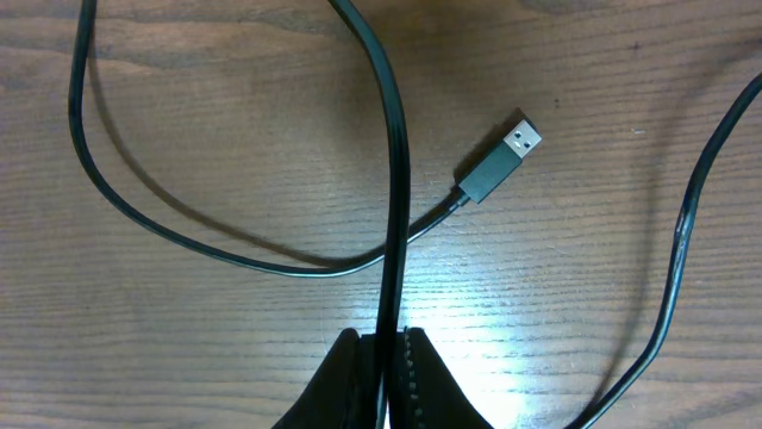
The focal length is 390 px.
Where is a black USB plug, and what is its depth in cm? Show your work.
Pixel: (512, 144)
Endpoints: (464, 192), (531, 125)
Span in pixels = √((531 - 464)² + (192 - 125)²) = 95 px
True span ≈ 4.1 cm
Depth = focal length · true span / span in pixels = 390 · 4.1 / 95 = 16.8 cm
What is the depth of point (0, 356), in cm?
21.0
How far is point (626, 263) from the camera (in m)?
0.179
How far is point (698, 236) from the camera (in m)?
0.174
